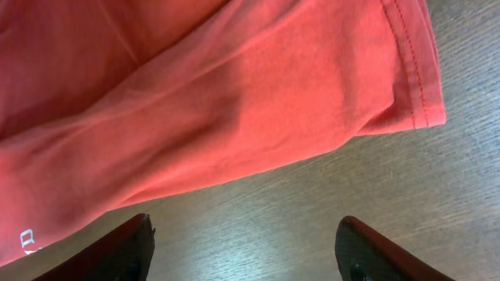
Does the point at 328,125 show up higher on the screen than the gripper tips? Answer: Yes
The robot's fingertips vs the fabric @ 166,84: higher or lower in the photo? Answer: Lower
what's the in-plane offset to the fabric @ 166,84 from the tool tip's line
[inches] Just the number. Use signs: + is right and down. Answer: -2.4, -0.5
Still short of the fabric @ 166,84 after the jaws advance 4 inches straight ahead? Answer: Yes
